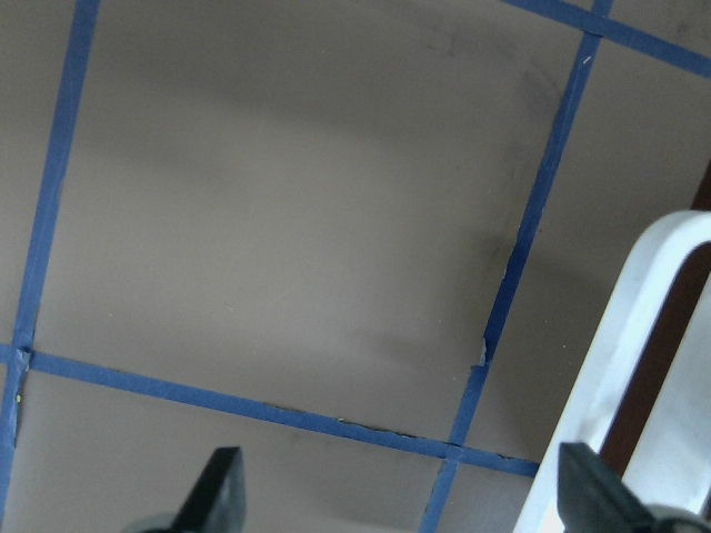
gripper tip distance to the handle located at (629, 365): 8 centimeters
